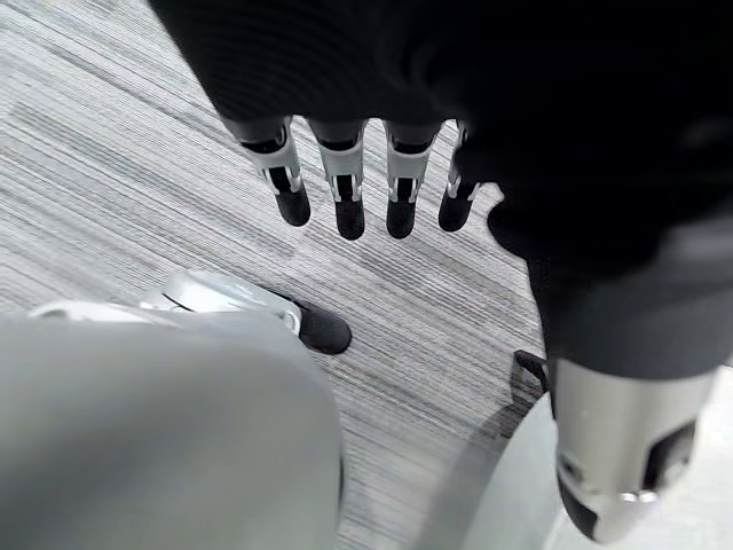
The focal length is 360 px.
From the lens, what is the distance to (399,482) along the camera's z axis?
553mm

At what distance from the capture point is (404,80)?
0.061 m

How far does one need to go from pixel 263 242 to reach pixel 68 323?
17.85 inches

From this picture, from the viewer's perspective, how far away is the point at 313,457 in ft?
0.644

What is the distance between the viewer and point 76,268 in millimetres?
520

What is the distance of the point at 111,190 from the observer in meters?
0.538

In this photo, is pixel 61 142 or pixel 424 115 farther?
pixel 61 142

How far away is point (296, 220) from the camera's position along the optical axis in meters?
0.173

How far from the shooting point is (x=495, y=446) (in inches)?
22.83

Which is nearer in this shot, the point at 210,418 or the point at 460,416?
the point at 210,418

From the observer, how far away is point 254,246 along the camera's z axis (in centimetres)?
55.8

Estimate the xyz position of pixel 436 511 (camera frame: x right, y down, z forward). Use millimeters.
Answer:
(97, 334, 556)

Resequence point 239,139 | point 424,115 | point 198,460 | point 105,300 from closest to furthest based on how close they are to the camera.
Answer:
point 424,115 < point 239,139 < point 198,460 < point 105,300

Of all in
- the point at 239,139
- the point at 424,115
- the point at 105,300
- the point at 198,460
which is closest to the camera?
the point at 424,115

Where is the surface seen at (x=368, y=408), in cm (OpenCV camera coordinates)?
(-0.9, 17.6, 55.7)

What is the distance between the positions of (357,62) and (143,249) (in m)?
0.582

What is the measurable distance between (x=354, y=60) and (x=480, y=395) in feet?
1.937

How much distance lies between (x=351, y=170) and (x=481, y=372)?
50.9cm

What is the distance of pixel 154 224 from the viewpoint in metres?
0.540

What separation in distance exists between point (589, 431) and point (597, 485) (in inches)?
0.67

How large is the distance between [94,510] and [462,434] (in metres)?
0.549

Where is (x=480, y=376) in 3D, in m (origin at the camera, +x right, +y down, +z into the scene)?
(0.175, 0.133, 0.590)

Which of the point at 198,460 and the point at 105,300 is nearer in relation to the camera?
the point at 198,460
